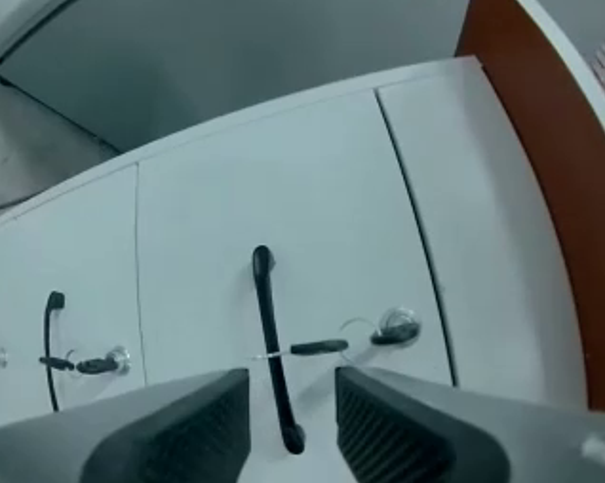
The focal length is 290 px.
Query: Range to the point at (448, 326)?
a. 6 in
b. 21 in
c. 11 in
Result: a. 6 in
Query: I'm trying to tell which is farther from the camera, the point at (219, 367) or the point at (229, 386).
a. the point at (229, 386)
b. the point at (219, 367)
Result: b. the point at (219, 367)
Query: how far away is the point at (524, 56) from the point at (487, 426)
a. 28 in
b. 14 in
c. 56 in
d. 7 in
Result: d. 7 in
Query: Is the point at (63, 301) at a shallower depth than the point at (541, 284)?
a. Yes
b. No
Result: b. No
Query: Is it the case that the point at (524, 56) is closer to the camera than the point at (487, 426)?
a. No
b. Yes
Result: a. No
